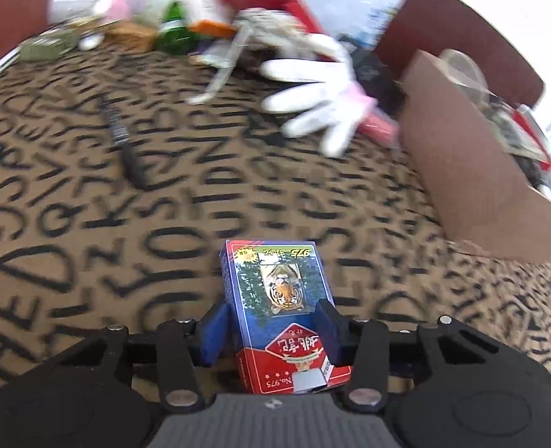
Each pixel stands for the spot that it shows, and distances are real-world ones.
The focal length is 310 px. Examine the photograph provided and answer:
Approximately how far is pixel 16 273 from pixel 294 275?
0.169 meters

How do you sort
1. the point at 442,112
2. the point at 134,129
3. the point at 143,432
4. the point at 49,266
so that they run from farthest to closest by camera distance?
the point at 442,112 → the point at 134,129 → the point at 49,266 → the point at 143,432

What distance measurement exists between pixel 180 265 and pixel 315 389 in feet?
0.353

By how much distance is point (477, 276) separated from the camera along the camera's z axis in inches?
11.28

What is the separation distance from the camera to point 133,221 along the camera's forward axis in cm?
19.3

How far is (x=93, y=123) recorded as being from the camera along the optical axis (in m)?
0.234

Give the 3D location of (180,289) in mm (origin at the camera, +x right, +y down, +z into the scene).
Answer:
(-56, 38, 176)

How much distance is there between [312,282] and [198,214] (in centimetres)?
9.7

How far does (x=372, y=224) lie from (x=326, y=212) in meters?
0.048

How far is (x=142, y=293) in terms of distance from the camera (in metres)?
0.165

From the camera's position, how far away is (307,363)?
13.8 cm

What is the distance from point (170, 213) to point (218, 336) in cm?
11.6

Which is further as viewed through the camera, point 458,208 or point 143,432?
point 458,208

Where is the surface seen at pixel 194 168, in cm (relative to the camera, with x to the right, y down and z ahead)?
(-6.4, -4.4, 24.0)

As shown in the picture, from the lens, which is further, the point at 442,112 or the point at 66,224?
the point at 442,112

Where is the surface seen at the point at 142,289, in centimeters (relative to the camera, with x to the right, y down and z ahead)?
(-7.8, 3.8, 16.7)

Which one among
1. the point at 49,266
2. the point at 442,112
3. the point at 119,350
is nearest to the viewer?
the point at 119,350

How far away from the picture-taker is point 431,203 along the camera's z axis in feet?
1.094

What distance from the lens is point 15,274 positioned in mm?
138

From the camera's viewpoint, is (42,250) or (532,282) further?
(532,282)

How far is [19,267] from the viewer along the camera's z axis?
14.1 cm

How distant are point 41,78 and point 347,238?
36.1 centimetres

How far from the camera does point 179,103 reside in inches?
11.28
